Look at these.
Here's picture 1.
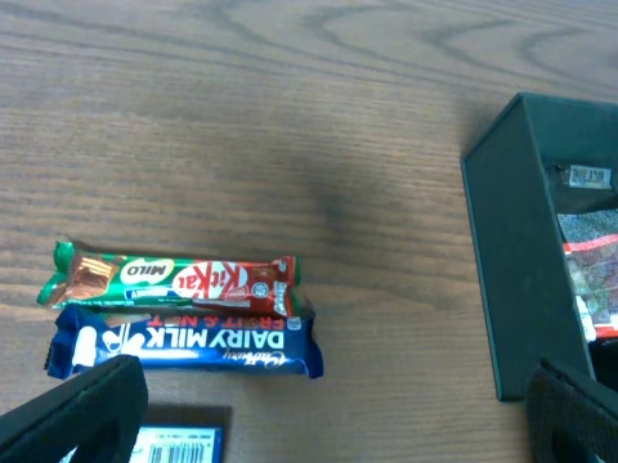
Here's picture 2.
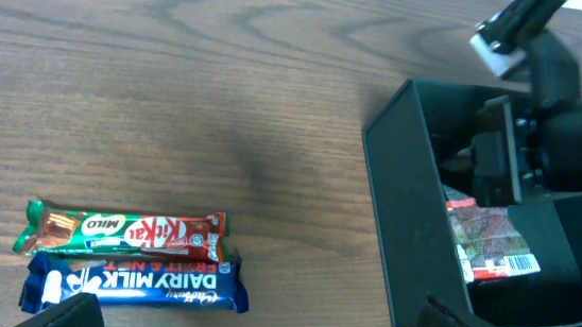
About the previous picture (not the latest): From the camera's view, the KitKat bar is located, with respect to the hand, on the left.
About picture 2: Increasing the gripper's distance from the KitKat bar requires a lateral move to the right.
